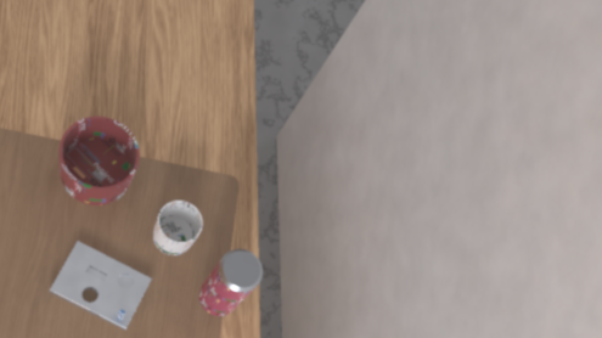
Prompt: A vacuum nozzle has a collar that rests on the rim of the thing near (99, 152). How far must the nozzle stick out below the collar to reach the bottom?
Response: 5.6 cm

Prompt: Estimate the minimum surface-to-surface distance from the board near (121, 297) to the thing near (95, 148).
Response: 5.5 cm

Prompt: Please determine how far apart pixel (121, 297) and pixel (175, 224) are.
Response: 12.6 cm

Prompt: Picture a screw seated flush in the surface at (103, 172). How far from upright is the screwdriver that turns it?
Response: 0 deg

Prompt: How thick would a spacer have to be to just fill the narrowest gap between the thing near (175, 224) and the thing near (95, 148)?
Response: 5.5 cm

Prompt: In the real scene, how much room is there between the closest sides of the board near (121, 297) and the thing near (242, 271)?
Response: 6.4 cm

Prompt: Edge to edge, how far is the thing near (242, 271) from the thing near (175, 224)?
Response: 4.6 cm

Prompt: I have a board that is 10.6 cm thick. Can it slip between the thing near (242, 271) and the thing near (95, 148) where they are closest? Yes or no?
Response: Yes

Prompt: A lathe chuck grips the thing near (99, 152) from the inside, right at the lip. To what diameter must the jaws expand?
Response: 9.4 cm

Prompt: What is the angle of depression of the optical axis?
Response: 61 deg

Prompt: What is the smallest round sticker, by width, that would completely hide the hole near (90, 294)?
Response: 2.1 cm

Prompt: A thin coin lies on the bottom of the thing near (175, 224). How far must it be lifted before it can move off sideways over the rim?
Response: 5.1 cm

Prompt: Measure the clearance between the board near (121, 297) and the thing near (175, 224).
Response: 4.2 cm

